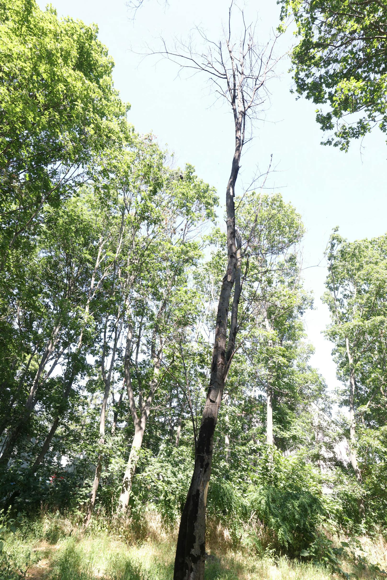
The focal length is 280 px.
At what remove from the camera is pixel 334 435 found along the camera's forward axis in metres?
17.7

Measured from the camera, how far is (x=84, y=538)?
249 inches

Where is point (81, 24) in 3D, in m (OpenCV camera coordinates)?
(-3.50, -8.32, 8.90)

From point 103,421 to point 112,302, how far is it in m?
3.98

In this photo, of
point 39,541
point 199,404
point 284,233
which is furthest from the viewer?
point 284,233

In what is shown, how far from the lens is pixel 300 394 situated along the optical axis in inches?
714

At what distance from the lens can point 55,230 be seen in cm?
1202

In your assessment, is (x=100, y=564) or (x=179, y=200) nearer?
(x=100, y=564)

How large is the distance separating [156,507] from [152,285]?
688 centimetres

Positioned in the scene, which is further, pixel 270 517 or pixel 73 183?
pixel 73 183

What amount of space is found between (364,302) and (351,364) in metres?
3.53

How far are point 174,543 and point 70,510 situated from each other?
3481 mm

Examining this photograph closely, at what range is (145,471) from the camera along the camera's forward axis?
28.3ft

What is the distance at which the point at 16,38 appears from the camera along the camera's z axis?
622cm

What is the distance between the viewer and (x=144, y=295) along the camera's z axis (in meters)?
10.9

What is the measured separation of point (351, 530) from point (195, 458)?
31.4ft

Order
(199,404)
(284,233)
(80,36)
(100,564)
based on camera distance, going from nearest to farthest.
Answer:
(100,564)
(80,36)
(199,404)
(284,233)

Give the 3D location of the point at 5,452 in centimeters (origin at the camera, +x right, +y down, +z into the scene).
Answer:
(-797, 689, 1205)

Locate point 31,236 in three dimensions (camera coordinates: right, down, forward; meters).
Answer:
(-6.21, -2.07, 10.88)

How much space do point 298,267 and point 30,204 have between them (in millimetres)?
14182

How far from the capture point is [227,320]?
12.7ft

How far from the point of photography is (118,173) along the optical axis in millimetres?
9852

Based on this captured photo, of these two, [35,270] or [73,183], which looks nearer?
[73,183]
